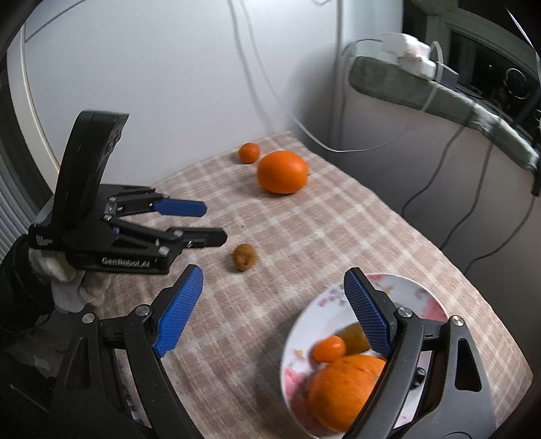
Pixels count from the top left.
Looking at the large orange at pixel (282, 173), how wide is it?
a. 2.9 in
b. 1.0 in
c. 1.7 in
a. 2.9 in
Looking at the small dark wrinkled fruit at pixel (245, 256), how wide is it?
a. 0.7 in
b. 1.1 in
b. 1.1 in
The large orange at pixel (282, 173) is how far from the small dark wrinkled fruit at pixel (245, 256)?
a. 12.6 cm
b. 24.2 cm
a. 12.6 cm
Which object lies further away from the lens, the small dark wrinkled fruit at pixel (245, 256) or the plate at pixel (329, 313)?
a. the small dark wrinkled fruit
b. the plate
a. the small dark wrinkled fruit
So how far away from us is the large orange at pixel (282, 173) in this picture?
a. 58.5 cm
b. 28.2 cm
b. 28.2 cm
